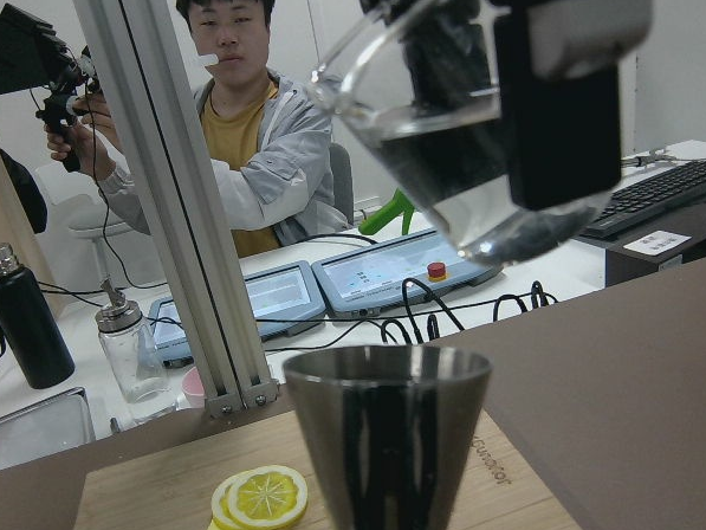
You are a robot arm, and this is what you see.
Identify whichever of the point at [339, 440] and the point at [287, 166] lies farther from the camera. Answer: point at [287, 166]
is the point at [486, 309] nearer to camera compared to the point at [143, 178]
Reply YES or NO. Answer: NO
